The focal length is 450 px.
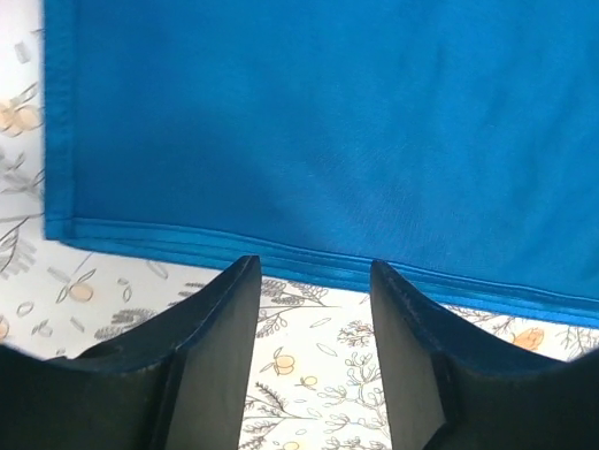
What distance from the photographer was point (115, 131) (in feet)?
0.520

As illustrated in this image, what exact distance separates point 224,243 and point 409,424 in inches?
4.63

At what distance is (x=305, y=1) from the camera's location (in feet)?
0.471

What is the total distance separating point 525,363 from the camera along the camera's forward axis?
3.8 cm

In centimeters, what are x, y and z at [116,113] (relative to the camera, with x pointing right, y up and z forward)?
(-6.3, 3.8, 15.6)

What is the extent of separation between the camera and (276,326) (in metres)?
0.214

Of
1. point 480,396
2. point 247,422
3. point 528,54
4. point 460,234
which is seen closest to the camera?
point 480,396

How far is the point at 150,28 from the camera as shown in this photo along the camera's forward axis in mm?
144

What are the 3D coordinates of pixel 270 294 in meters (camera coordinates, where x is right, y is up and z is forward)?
(-0.013, -0.031, 0.204)

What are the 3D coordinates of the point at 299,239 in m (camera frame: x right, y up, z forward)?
(0.000, -0.006, 0.188)

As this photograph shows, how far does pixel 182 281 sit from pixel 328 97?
0.099m

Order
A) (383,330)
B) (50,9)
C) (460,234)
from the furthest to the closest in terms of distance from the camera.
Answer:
(460,234) → (50,9) → (383,330)

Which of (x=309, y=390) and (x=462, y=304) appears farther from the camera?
(x=309, y=390)

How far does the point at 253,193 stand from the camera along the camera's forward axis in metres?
0.176

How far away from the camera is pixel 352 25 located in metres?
0.149

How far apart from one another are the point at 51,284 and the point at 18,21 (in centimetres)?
10.3

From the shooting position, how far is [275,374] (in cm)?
23.1

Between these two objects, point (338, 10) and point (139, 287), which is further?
point (139, 287)

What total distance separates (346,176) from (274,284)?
0.060 meters

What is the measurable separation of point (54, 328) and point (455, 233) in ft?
0.597

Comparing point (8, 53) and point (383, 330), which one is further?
point (8, 53)

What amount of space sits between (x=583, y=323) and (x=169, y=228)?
0.209m

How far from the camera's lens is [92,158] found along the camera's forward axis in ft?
0.530
